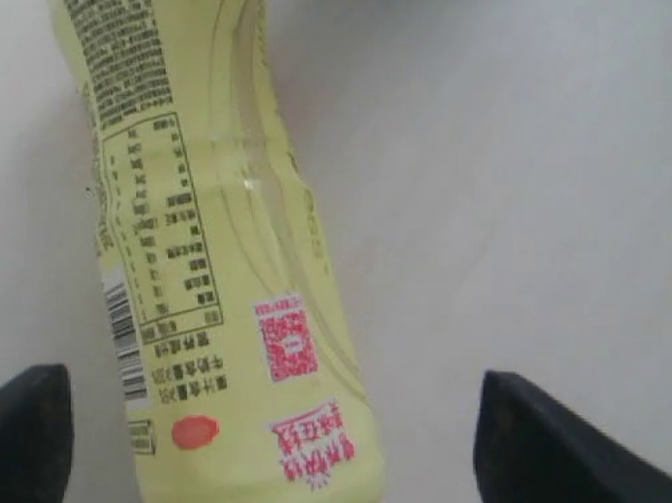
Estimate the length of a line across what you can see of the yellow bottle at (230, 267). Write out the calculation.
Actual size ≈ 5.7 cm
Edges: (103, 291), (328, 250)
Size in the image = √((328 - 103)² + (291 - 250)²) = 229 px
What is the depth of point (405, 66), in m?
0.229
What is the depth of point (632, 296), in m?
0.216
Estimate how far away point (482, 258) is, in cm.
21.7
